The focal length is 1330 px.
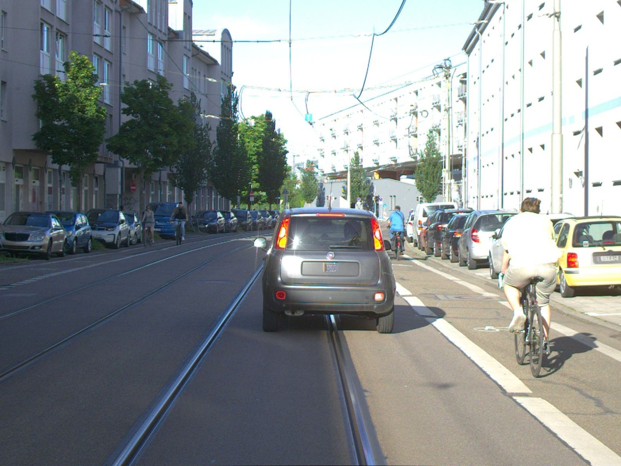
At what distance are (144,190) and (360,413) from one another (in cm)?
7021

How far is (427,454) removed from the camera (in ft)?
27.4

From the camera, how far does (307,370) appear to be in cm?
1260

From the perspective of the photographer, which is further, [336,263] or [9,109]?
[9,109]

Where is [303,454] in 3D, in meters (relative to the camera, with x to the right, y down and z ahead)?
(-0.04, 1.38, 8.32)

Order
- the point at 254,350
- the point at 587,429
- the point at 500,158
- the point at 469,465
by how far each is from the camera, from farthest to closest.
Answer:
1. the point at 500,158
2. the point at 254,350
3. the point at 587,429
4. the point at 469,465

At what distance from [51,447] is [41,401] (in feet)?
6.71

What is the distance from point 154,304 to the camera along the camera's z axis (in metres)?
20.9

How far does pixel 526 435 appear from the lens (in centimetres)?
925

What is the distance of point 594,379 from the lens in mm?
12551

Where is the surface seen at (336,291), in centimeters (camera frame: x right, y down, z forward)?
(31, 67, 1546)

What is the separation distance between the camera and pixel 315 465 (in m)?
7.99

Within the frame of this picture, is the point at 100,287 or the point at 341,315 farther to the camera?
the point at 100,287

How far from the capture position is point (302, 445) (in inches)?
341

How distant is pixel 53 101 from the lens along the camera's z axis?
170ft

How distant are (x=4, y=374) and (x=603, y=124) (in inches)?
1070

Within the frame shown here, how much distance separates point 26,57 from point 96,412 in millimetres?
44680

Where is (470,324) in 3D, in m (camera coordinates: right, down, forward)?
(2.19, 1.24, 18.15)

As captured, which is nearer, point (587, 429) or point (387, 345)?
point (587, 429)

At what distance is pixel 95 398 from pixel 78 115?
136 ft

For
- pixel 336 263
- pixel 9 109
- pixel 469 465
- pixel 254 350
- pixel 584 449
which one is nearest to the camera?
pixel 469 465

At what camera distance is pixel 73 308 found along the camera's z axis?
20.0 metres

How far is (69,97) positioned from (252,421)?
142ft
